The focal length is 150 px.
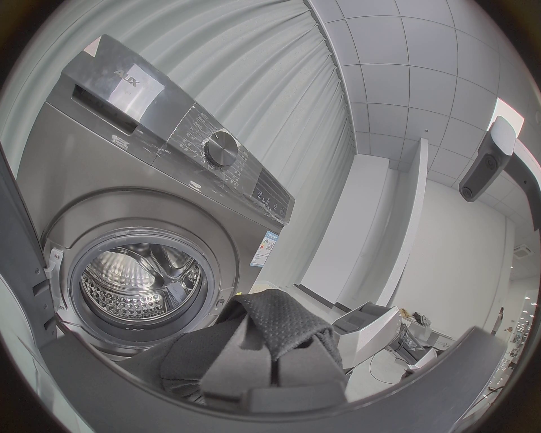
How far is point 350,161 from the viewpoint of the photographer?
8.440ft

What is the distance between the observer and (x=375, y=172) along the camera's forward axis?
7.978 ft

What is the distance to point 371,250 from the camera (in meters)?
2.173

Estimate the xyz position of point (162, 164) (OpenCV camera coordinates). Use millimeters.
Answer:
(-161, -78, 180)

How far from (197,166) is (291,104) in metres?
1.195

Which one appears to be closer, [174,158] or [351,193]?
[174,158]

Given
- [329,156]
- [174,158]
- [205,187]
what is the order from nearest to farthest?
[174,158]
[205,187]
[329,156]

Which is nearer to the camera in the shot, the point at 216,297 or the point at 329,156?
the point at 216,297

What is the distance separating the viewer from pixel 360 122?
1966mm

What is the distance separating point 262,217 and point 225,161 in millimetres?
179

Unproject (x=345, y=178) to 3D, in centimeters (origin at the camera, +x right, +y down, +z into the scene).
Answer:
(144.0, -73.0, 256.7)

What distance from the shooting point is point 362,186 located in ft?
8.092

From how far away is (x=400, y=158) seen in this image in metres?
2.092

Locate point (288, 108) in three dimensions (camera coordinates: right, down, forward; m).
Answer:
(0.150, -0.870, 1.012)

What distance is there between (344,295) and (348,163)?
237.9 cm

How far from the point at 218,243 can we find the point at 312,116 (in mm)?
1523

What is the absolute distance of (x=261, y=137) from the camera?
935 millimetres

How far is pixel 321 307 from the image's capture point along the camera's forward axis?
194.2cm

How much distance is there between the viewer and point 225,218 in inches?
11.84

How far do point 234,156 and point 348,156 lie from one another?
109.89 inches

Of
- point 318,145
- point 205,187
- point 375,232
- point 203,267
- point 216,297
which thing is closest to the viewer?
point 205,187

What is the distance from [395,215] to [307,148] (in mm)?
2177

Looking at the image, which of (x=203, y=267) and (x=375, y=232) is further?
(x=375, y=232)
